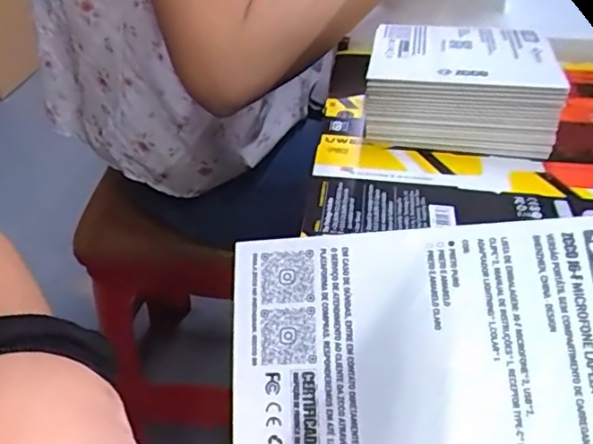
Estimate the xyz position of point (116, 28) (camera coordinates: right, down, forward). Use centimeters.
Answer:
(-17.7, -19.1, 56.6)

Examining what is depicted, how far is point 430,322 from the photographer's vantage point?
0.17 meters

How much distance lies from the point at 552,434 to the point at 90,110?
0.62 metres

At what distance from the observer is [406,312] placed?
167mm

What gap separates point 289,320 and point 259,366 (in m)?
0.02

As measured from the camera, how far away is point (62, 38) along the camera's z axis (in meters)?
0.61

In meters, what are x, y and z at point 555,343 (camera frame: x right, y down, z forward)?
(0.071, 0.033, 0.157)

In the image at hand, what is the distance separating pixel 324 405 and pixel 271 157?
1.712 ft

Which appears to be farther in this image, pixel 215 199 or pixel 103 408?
pixel 215 199

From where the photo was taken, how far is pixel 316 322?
0.558ft

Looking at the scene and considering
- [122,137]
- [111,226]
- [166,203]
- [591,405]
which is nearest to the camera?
[591,405]

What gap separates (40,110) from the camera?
70.4cm

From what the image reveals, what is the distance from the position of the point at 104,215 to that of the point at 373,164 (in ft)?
1.75

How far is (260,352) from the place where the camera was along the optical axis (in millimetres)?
170

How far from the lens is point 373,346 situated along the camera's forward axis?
0.17m

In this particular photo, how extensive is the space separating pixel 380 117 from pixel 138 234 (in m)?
0.51

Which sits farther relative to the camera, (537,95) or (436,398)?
(537,95)

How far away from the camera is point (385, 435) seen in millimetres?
158

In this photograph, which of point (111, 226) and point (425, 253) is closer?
point (425, 253)

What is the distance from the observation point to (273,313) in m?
0.17

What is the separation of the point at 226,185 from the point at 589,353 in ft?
1.71

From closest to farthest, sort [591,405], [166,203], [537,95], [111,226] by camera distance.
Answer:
1. [591,405]
2. [537,95]
3. [166,203]
4. [111,226]

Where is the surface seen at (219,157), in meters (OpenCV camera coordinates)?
(-0.083, -0.070, 0.626)
